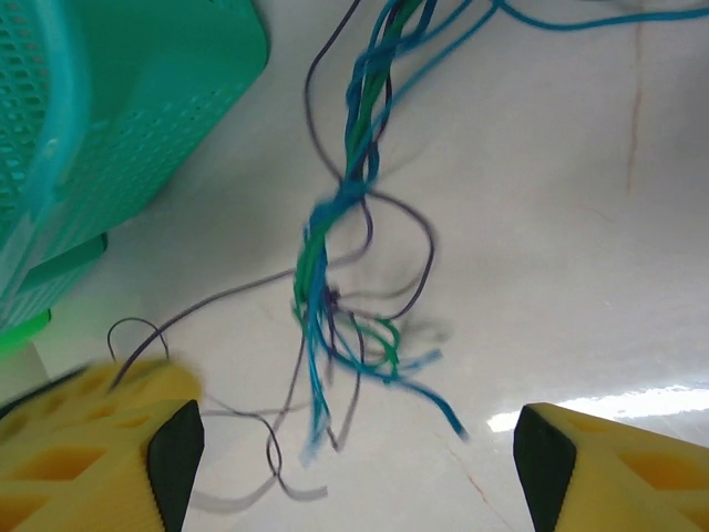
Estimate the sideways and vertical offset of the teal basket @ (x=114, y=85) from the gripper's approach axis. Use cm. 6.9 cm to the left, 6.3 cm up
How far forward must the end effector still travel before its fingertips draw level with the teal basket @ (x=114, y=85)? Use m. about 0.063 m
